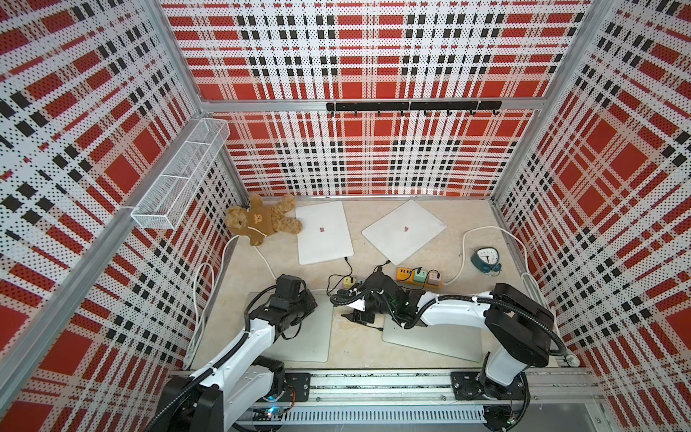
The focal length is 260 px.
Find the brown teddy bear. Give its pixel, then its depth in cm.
(257, 220), 104.7 cm
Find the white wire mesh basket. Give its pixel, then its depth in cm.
(163, 205), 69.5 cm
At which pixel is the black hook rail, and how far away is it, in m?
(379, 107), 0.897 m
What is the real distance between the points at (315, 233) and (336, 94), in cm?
52.6
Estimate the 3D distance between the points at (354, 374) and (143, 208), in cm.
72.3
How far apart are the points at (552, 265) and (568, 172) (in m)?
0.32
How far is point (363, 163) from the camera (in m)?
1.15
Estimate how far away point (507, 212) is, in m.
1.20
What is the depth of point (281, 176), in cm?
119.7
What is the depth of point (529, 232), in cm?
104.3
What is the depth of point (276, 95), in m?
0.90
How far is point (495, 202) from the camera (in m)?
1.26
